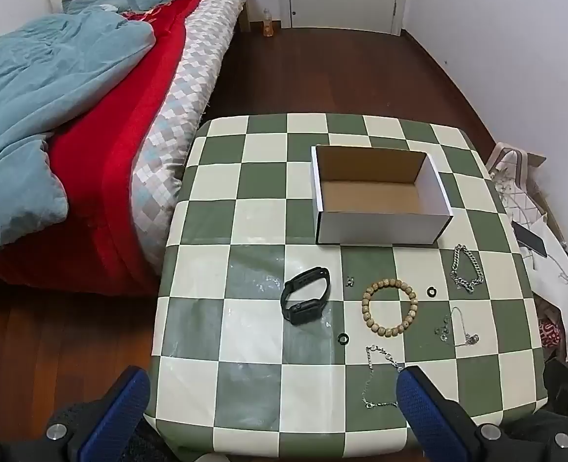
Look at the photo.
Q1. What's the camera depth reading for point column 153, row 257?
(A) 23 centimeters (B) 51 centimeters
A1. B

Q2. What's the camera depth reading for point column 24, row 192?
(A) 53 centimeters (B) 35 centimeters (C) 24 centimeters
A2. B

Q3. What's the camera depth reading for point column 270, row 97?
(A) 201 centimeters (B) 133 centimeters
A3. B

